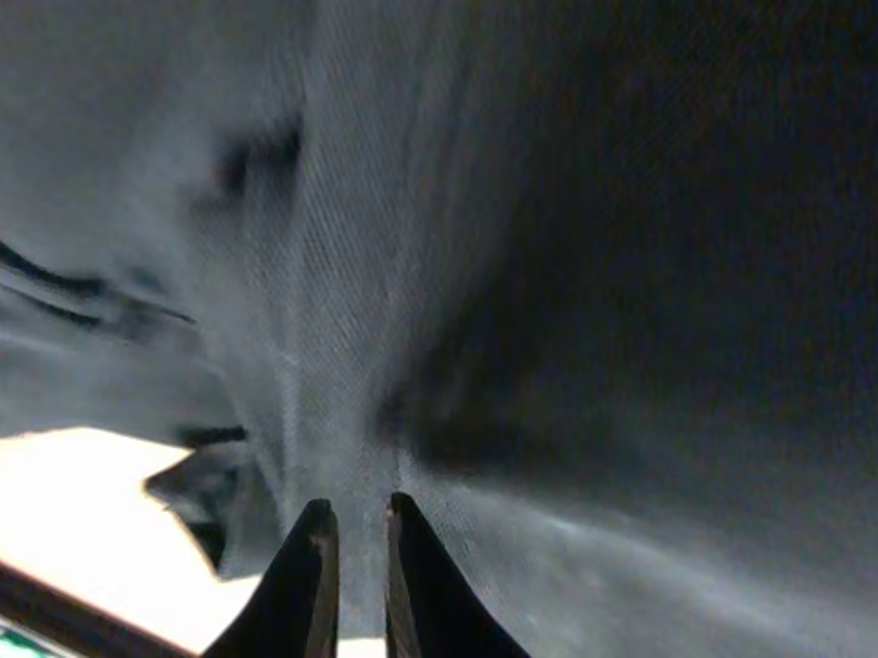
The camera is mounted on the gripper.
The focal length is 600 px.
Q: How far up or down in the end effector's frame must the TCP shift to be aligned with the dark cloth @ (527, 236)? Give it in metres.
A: It's 0.045 metres up in the gripper's frame.
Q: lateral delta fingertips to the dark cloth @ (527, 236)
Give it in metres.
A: Maybe 0.027 metres to the right.
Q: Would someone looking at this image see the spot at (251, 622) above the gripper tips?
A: No.
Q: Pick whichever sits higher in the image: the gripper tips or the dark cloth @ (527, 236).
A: The dark cloth @ (527, 236) is higher in the image.
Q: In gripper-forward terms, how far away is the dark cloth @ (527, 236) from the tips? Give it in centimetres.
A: About 1.9 centimetres.
